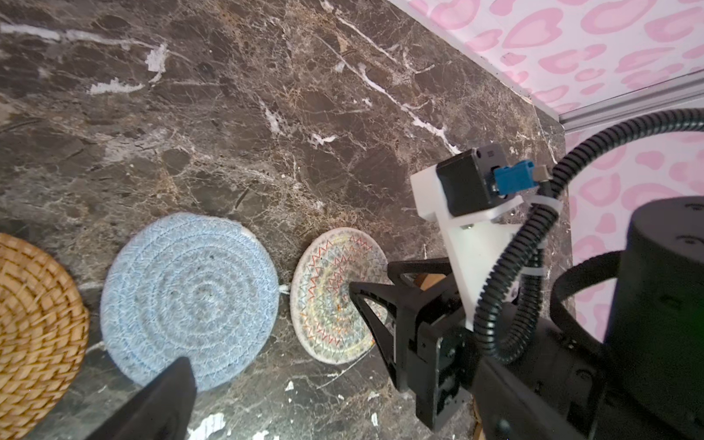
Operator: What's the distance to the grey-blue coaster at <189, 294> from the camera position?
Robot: 18.3 centimetres
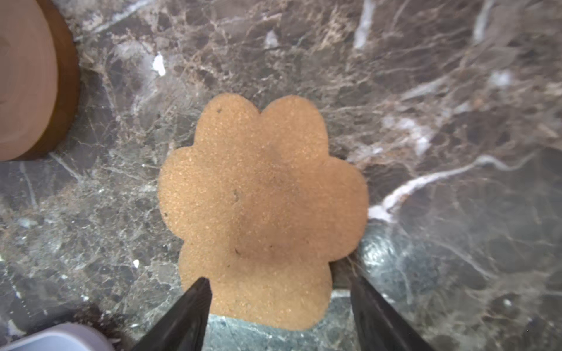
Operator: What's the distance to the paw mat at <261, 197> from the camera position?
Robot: 10.9 centimetres
